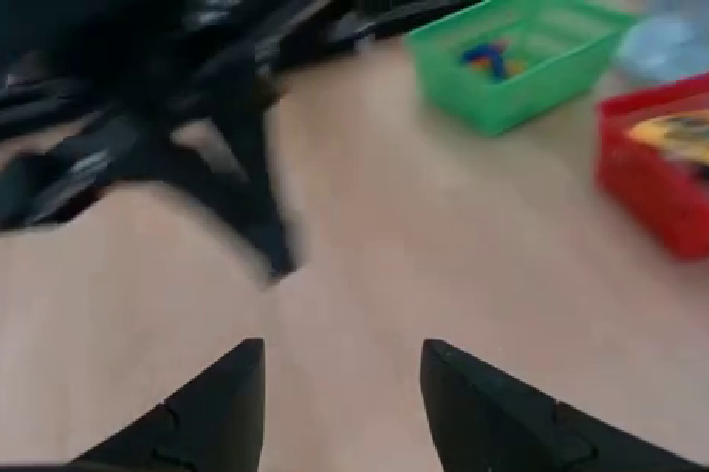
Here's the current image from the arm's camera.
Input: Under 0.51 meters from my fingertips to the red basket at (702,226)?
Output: Yes.
